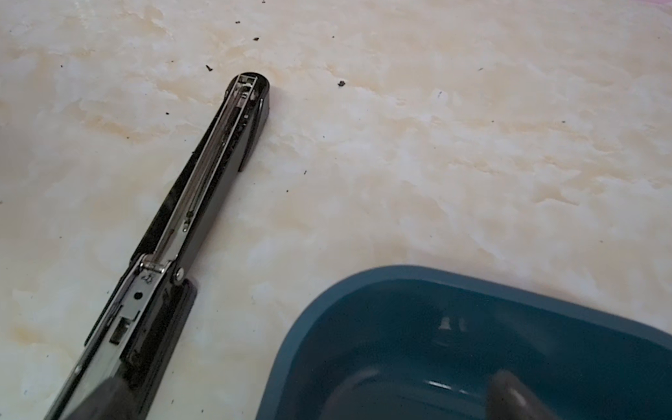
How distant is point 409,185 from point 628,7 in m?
0.311

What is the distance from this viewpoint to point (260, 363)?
213mm

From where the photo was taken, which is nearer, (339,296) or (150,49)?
(339,296)

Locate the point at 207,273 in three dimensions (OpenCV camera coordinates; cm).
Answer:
(-7.0, 3.1, 23.5)

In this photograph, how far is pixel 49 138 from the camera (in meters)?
0.281

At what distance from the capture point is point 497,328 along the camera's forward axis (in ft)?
0.581

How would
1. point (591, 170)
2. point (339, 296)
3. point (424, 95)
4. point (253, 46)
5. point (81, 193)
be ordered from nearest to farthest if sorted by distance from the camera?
point (339, 296), point (81, 193), point (591, 170), point (424, 95), point (253, 46)

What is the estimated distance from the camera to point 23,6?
14.41 inches

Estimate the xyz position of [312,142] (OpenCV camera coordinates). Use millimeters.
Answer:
(-17, -44, 292)

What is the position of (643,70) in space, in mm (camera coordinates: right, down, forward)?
(244, -106, 357)

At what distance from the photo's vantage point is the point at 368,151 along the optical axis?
0.955 ft

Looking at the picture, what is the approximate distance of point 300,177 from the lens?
276 millimetres

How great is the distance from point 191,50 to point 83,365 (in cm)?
24.4

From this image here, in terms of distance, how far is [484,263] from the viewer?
0.252 meters

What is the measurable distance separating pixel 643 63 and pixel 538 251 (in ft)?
0.715

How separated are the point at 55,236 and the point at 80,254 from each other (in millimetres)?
21

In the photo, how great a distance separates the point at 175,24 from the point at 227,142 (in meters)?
0.177

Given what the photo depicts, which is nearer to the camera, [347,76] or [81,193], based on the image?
[81,193]

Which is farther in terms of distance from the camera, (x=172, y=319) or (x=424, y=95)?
(x=424, y=95)

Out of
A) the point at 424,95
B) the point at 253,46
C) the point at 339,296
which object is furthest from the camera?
the point at 253,46

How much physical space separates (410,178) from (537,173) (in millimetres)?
82

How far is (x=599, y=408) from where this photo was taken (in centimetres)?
19.2

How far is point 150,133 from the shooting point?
11.35 inches
